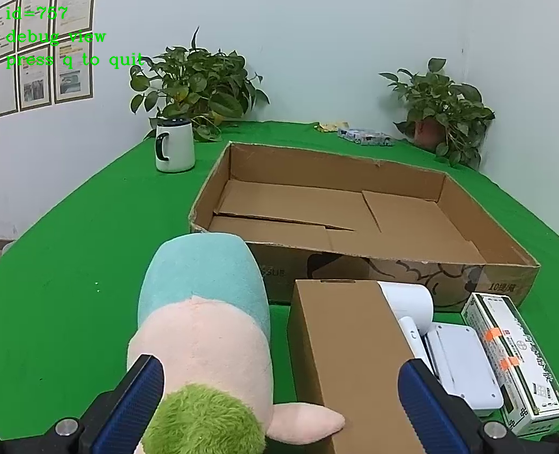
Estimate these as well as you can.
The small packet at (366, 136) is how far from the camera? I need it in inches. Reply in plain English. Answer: Measured from the camera, the small packet at (366, 136) is 45.6 inches away.
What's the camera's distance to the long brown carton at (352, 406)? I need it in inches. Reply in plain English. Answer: The distance between the lens and the long brown carton at (352, 406) is 6.5 inches.
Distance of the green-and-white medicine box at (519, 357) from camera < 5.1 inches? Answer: no
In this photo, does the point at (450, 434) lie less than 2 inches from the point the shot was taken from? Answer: no
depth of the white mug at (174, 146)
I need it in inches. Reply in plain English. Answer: Along the camera's viewing axis, the white mug at (174, 146) is 26.8 inches out.
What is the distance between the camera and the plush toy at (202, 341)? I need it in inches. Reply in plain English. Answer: The camera is separated from the plush toy at (202, 341) by 6.1 inches.
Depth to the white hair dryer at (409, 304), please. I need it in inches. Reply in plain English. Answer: The depth of the white hair dryer at (409, 304) is 10.9 inches.
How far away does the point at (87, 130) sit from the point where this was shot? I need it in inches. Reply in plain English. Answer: The point at (87, 130) sits 57.0 inches from the camera.
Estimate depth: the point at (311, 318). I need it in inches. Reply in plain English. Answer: Relative to the camera, the point at (311, 318) sits at a depth of 9.2 inches.
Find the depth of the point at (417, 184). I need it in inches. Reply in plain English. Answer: The camera is separated from the point at (417, 184) by 25.1 inches.
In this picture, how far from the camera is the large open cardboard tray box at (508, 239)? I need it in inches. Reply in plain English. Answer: Along the camera's viewing axis, the large open cardboard tray box at (508, 239) is 15.6 inches out.
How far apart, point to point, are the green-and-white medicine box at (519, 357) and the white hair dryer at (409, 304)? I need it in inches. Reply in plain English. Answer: The distance of the green-and-white medicine box at (519, 357) from the white hair dryer at (409, 304) is about 5.0 inches.
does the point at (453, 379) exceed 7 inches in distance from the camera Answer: yes
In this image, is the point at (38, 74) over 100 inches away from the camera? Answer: no
